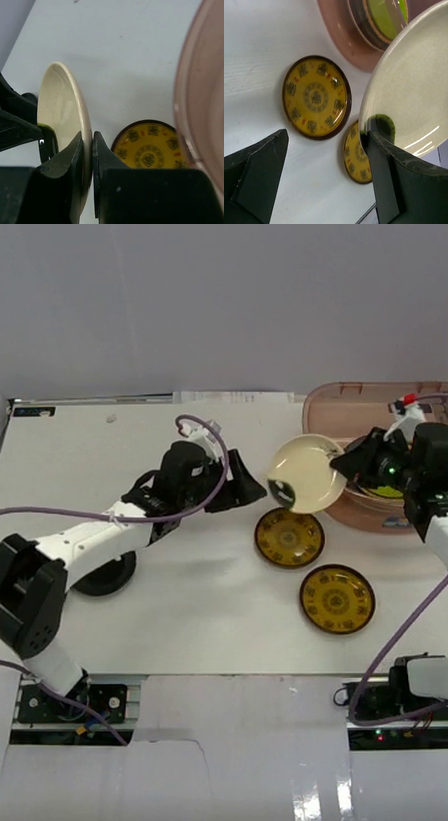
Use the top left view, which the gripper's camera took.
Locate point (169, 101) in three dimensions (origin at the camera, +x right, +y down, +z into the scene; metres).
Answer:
(0.109, -0.020, 0.357)

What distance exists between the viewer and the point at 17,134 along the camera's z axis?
0.722 ft

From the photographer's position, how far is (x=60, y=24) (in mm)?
607

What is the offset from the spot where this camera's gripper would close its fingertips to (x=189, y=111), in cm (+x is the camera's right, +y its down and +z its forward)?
(9.5, -1.9, 3.9)

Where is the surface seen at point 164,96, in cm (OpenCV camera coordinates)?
(10.2, -2.9, 36.3)

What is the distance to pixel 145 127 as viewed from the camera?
1.176 ft

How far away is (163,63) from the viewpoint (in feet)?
1.262

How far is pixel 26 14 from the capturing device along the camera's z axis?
76.1 centimetres

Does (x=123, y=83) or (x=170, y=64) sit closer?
(x=170, y=64)

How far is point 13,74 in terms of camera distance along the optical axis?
0.670 m

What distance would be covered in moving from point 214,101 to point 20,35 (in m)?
0.744

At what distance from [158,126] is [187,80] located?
15.9 cm

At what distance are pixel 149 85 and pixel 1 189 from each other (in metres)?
0.374

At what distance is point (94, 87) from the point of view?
0.455 meters

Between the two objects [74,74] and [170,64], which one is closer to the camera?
[170,64]

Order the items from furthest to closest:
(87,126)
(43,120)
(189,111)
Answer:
(43,120) > (189,111) > (87,126)

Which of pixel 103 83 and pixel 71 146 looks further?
pixel 103 83

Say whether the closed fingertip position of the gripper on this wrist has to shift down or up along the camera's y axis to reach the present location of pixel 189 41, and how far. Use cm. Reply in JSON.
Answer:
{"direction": "up", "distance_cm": 9.7}

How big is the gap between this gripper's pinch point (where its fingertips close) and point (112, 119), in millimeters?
258

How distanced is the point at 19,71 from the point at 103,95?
406mm

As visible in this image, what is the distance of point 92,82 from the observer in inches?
18.27

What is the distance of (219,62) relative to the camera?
334mm

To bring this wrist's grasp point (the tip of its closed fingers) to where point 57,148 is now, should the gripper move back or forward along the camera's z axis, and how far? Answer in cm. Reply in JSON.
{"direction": "forward", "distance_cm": 8.2}

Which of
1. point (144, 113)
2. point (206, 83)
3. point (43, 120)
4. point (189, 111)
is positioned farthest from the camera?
point (144, 113)

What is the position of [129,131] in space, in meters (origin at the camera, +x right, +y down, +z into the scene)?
(0.034, 0.039, 0.372)

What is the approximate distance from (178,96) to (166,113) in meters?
0.161

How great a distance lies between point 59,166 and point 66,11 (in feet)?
2.181
